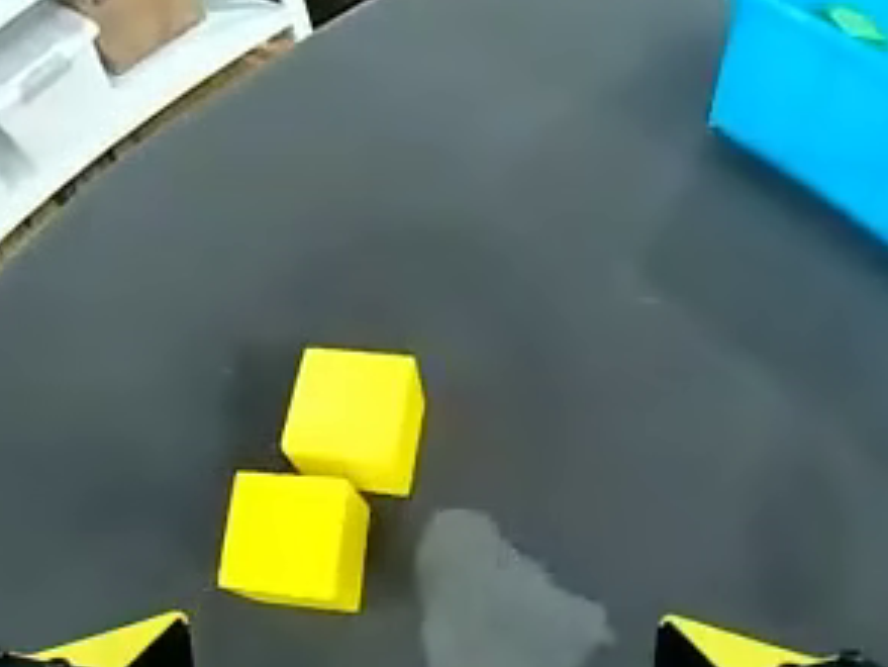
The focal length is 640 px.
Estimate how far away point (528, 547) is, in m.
0.172
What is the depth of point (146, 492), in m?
0.190
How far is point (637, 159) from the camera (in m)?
0.230
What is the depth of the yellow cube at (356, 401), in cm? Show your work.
Actual size ~ 3.3 cm
Edge pixels: (345, 477), (363, 354)
Apparent size = sqrt((363 - 345)**2 + (477 - 354)**2) = 124 px
Distance from the camera = focal length * actual size / apparent size = 640 * 3.3 / 124 = 17.0 cm
